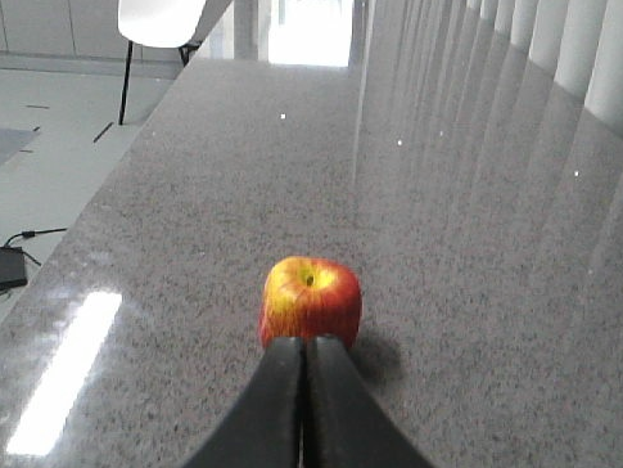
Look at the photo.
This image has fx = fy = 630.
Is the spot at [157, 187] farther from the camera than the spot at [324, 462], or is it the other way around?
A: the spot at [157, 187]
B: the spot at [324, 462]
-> A
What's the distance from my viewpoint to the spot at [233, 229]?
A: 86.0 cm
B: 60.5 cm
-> B
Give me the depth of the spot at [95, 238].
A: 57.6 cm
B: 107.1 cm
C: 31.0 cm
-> A
